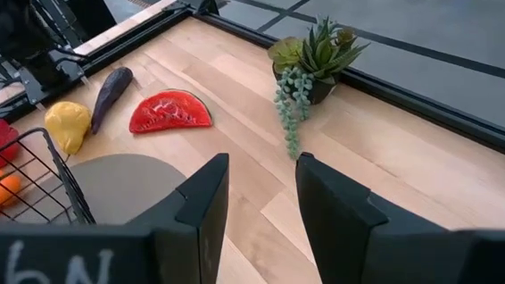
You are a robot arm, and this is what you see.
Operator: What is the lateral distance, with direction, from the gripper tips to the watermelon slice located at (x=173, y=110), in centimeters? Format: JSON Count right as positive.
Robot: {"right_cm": -12.1}
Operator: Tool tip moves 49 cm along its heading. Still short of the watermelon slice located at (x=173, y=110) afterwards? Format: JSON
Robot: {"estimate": false}
